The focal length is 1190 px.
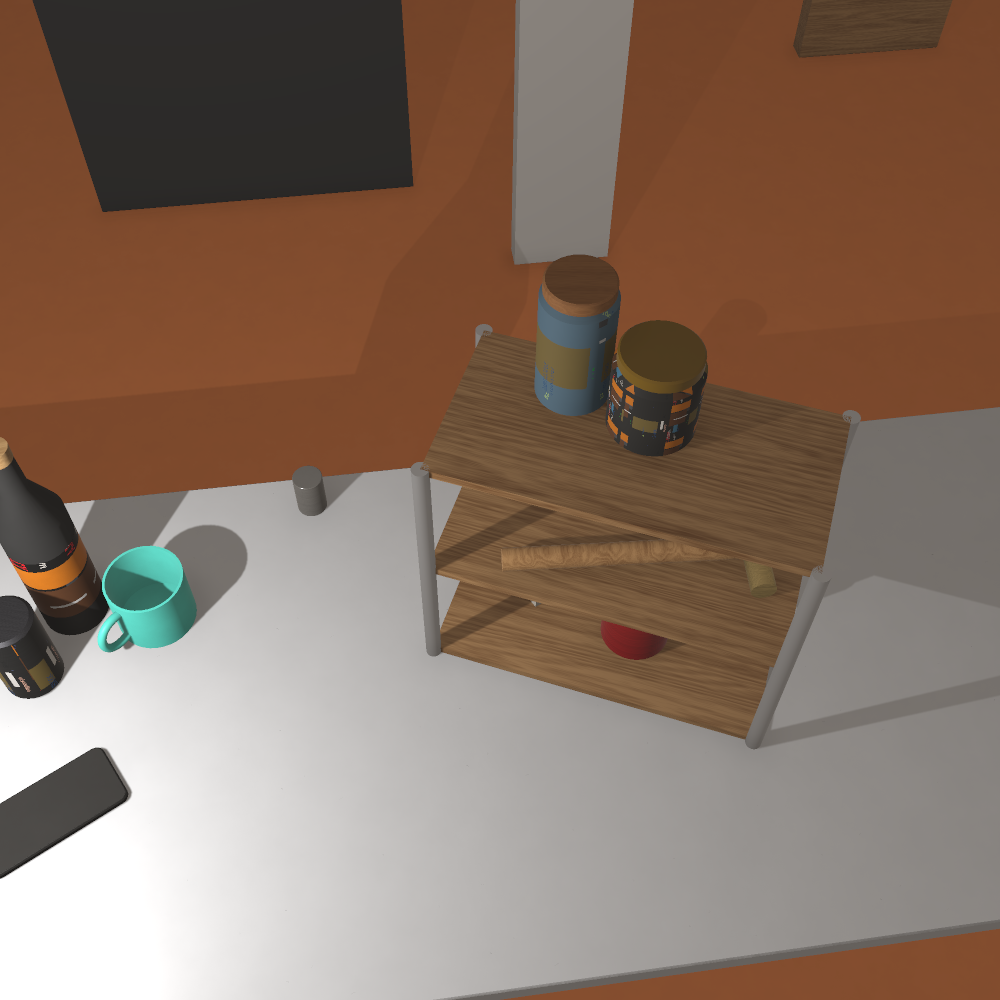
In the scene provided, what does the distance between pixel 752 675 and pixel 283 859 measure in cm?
55.6

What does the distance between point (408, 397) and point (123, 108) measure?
1.027 metres

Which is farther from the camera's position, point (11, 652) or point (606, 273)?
point (11, 652)

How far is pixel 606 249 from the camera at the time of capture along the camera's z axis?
3.056 m

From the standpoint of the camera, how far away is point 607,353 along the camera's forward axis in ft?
3.589

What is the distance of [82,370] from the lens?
111.47 inches

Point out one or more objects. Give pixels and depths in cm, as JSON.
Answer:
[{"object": "mug", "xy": [144, 590], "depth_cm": 142.9}, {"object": "jar", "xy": [576, 334], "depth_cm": 105.7}]

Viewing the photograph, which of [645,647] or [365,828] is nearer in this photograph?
[365,828]

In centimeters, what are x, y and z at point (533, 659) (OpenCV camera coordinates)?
(3.9, 18.4, 137.0)

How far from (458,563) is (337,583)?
9.77 inches

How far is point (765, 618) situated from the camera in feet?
3.976

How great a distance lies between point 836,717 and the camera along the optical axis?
133.9 centimetres

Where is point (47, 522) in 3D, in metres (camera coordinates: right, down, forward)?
(-0.475, 0.024, 1.249)

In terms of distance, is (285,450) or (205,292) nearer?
(285,450)

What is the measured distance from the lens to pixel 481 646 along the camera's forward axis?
4.526 feet

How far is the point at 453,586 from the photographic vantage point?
1440 mm

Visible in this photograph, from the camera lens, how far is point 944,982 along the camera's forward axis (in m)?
2.011

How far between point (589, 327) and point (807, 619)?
334mm
